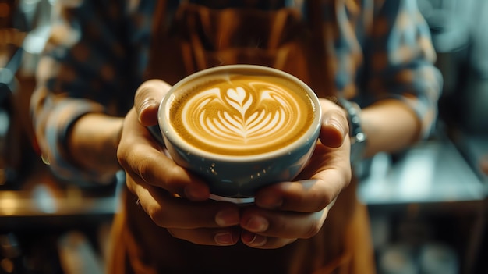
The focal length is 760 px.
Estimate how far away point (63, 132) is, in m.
0.71
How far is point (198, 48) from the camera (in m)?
0.68
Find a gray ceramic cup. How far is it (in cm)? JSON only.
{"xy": [241, 127], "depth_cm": 51.3}
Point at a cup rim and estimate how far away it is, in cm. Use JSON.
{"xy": [238, 158], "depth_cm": 46.8}
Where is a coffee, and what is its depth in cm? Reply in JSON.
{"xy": [241, 113], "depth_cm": 52.5}
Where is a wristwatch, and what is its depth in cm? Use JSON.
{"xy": [355, 130], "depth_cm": 65.2}
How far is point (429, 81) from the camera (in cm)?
78.6
